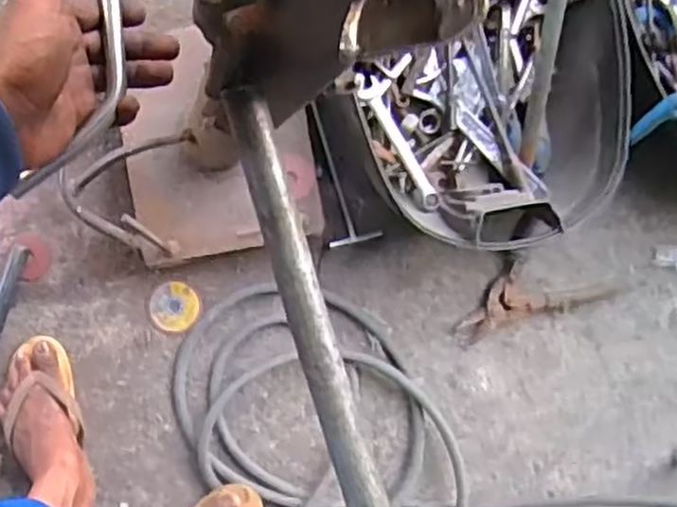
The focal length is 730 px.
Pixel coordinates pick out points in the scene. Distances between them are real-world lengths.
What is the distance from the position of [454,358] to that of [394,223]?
206 mm

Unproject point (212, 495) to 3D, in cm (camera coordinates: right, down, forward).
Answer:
(-16.7, 31.8, 95.8)

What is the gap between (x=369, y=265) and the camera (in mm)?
1007

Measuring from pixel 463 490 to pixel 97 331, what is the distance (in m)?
0.533

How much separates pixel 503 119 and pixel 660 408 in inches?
18.27

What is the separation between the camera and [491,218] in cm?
97.1

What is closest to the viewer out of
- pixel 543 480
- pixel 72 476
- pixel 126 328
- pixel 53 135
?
pixel 53 135

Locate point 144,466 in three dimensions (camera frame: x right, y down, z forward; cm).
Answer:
(-26.2, 28.8, 96.6)

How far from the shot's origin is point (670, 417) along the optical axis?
111.2 cm

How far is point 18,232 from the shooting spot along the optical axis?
94.9 cm

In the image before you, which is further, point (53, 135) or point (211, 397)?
point (211, 397)

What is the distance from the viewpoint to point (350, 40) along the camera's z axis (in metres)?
0.275

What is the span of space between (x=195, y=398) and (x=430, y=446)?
334 mm

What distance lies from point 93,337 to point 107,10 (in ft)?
2.072

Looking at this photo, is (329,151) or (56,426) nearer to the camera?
(56,426)

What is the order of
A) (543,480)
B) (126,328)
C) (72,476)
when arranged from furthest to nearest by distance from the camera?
(543,480) > (126,328) > (72,476)

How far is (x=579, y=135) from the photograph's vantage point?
1034 millimetres

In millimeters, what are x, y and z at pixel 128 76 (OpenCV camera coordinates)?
(-123, -104, 409)

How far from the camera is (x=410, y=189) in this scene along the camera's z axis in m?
0.998

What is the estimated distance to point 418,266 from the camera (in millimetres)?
1027

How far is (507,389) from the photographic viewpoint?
1066mm

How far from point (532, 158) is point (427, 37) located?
755 mm
